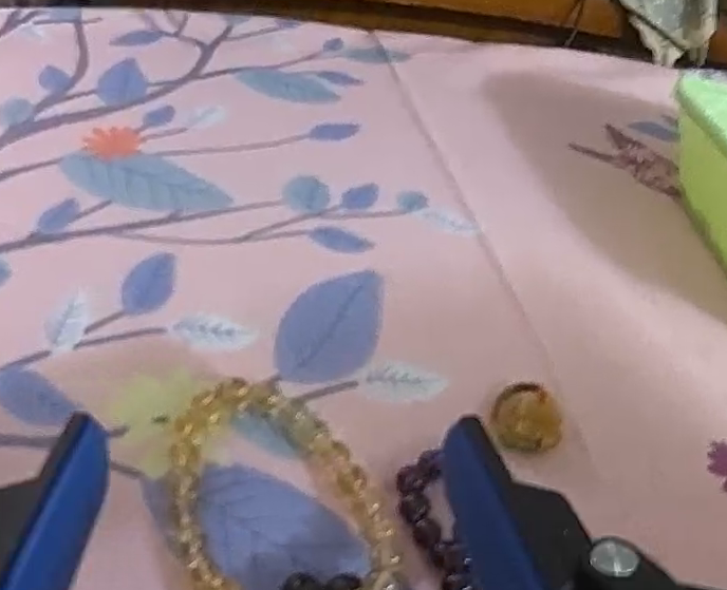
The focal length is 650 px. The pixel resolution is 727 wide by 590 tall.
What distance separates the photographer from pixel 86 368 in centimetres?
16.2

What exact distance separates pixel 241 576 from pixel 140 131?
0.189 metres

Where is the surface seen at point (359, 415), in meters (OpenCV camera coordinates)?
(-0.001, 0.032, 0.170)

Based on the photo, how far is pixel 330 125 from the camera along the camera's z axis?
0.283 m

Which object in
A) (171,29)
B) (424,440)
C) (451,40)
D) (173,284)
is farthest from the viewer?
(451,40)

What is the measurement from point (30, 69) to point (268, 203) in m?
0.161

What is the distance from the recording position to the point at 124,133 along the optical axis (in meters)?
0.250

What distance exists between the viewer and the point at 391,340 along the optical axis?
193 millimetres

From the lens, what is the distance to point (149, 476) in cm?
14.4

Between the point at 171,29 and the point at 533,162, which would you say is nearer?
the point at 533,162

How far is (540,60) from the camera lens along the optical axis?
1.321 feet

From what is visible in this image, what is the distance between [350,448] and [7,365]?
94 mm

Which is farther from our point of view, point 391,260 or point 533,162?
point 533,162

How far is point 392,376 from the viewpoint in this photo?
18.3 centimetres

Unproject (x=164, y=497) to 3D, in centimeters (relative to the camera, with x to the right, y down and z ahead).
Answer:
(-4.5, 4.7, 14.1)

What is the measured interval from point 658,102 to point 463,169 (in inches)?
8.65

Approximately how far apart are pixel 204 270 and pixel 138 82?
0.138m

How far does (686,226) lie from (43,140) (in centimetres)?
28.8

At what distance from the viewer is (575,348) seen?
0.205 metres

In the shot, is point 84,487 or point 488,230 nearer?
point 84,487

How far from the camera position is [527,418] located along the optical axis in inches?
6.86

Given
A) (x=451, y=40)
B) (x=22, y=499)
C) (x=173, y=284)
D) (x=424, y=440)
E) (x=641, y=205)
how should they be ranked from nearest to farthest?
(x=22, y=499) → (x=424, y=440) → (x=173, y=284) → (x=641, y=205) → (x=451, y=40)

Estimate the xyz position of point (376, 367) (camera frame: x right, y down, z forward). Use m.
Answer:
(0.004, 0.020, 0.184)
